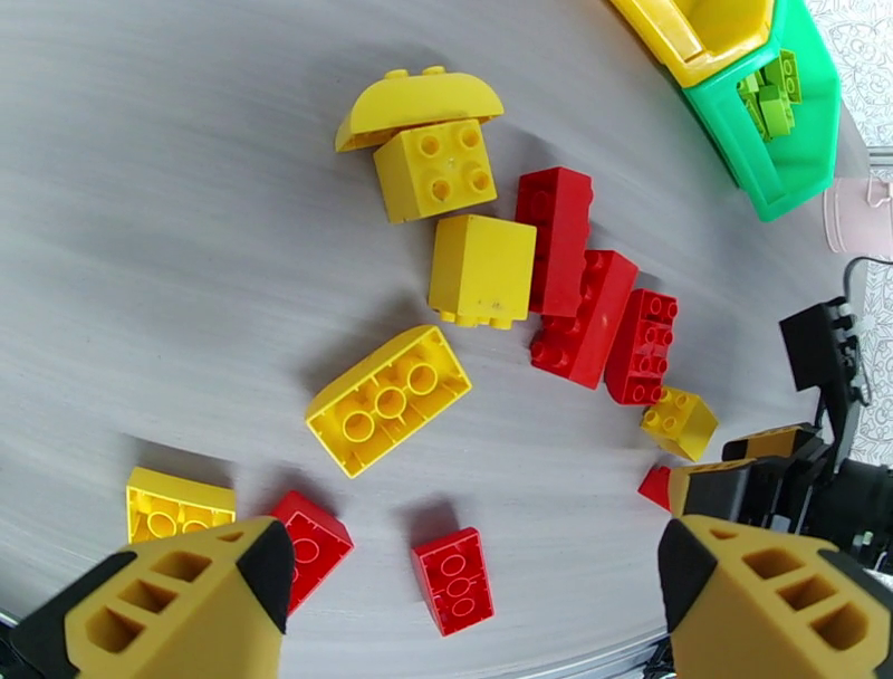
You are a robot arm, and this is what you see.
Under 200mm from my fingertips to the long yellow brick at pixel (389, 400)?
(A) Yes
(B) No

A

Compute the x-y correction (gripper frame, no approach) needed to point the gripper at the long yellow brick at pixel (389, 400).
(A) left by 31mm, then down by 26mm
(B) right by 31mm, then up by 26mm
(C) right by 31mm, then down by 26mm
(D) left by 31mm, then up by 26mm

A

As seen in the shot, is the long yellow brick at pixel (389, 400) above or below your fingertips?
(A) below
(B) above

B

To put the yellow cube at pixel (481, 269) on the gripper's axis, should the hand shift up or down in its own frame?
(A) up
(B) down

A

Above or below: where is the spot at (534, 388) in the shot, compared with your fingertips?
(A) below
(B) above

B

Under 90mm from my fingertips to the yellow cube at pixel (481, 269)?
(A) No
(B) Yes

A

